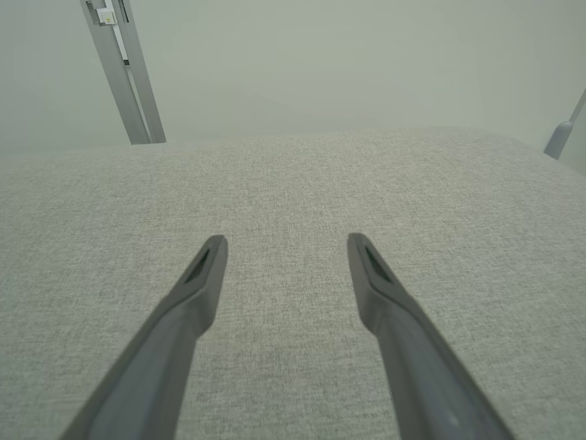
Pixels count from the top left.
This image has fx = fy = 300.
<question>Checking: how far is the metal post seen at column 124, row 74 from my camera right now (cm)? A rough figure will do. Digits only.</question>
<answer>55</answer>
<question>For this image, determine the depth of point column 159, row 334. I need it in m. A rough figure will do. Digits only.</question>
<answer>0.07</answer>
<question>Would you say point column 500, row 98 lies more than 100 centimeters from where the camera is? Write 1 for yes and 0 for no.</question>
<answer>0</answer>
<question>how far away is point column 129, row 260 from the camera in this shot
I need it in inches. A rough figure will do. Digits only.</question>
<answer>7</answer>
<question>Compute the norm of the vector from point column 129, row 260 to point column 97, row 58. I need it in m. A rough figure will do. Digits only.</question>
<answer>0.54</answer>
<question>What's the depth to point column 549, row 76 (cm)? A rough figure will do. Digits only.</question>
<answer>65</answer>
